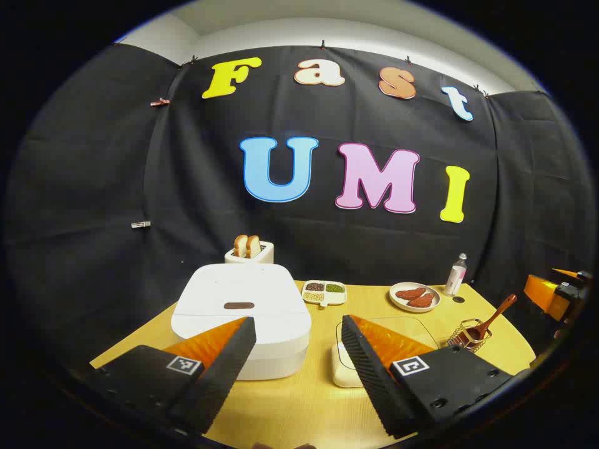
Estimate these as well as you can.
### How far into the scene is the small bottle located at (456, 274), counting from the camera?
55.2 centimetres

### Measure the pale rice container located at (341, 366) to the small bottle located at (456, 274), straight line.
57.7 centimetres

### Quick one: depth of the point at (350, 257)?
78.8 centimetres

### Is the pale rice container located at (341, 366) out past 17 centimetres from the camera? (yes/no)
yes

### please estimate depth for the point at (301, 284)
71.6 centimetres

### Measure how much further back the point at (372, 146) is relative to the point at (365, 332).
60.7 centimetres

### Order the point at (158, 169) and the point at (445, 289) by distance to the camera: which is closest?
the point at (445, 289)

